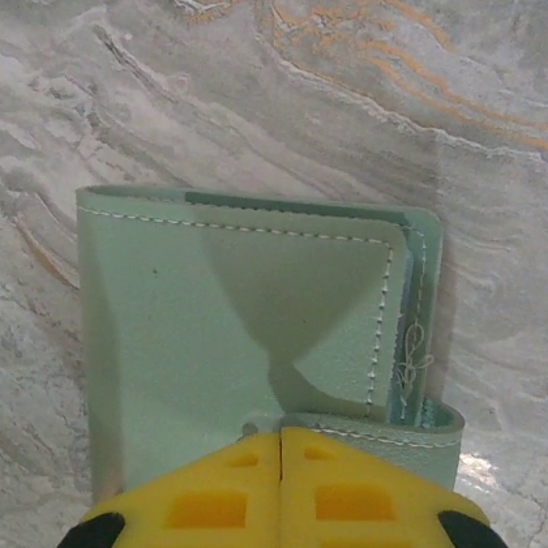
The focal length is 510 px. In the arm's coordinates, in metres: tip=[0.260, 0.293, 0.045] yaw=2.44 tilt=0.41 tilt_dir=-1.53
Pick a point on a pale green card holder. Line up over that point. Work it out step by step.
Pale green card holder: pixel (244, 315)
Where the gripper would land: (295, 429)
Gap right in the image ~ -0.010 m
Gap up in the image ~ 0.024 m
Image right, in the arm's axes = (cos(yaw), sin(yaw)) = (cos(2.44), sin(2.44)) = (-0.764, 0.645)
Image up, in the arm's axes = (-sin(yaw), cos(yaw)) = (-0.645, -0.764)
Move = gap right * image right + gap up * image up = -0.010 * (-0.764, 0.645) + 0.024 * (-0.645, -0.764) = (-0.008, -0.025) m
Target = tip + move = (0.260, 0.293) + (-0.008, -0.025) = (0.252, 0.268) m
Length of the move = sqrt((-0.008)**2 + (-0.025)**2) = 0.026 m
Lined up before moving (within 0.02 m)? 0.026 >= 0.02, so no
